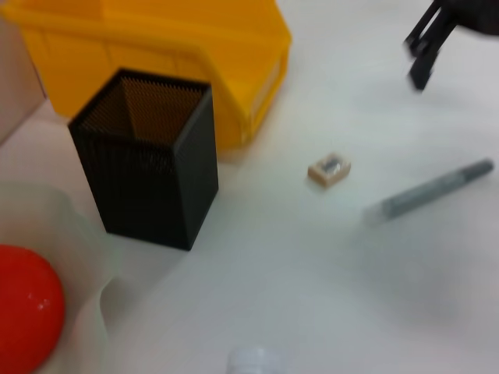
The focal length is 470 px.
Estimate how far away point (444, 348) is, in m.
0.32
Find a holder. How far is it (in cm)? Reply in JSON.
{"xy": [149, 164], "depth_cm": 30.8}
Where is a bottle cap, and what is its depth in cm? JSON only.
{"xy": [253, 362], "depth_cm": 31.3}
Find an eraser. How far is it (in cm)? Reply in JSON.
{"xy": [329, 168], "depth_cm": 44.8}
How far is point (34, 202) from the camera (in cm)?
35.0
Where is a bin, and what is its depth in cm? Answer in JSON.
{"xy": [157, 47], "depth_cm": 38.4}
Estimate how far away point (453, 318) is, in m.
0.34
